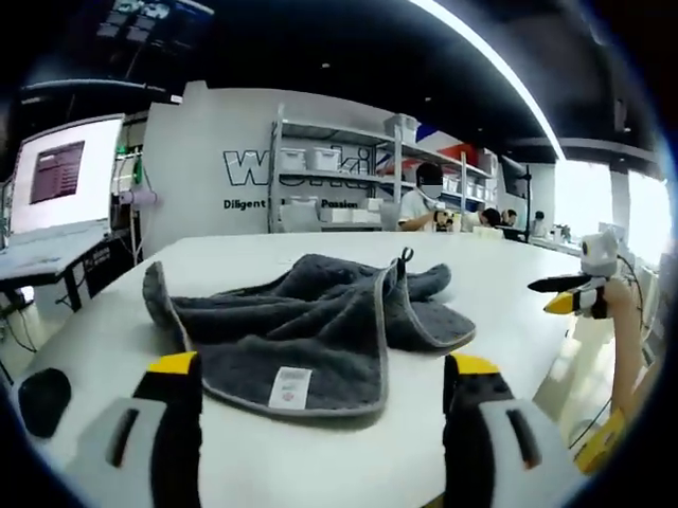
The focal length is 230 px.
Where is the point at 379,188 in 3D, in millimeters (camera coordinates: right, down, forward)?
(674, -988, 3144)

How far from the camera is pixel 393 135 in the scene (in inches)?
103.35

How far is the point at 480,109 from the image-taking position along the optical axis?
2460 mm

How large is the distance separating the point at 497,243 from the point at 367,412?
1.545m

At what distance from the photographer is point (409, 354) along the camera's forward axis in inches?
9.76

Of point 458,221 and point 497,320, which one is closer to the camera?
point 497,320

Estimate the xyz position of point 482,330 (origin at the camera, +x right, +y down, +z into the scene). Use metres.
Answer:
(0.236, 0.118, 0.283)

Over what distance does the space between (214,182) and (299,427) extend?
2672 millimetres

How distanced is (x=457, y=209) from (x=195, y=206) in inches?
154.94

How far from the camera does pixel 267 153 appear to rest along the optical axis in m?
2.430

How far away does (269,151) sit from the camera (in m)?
2.431

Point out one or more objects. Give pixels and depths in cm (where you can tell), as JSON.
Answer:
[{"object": "lit monitor", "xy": [59, 176]}, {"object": "grey towel", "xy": [307, 327], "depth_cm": 25.4}, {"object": "white table", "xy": [509, 280], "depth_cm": 50.6}]

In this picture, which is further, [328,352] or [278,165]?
[278,165]

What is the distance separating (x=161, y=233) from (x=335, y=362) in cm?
264.6

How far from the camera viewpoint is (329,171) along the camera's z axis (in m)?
2.193

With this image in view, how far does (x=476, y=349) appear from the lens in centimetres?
23.9

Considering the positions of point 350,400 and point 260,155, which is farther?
point 260,155

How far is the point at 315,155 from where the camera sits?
211.2cm
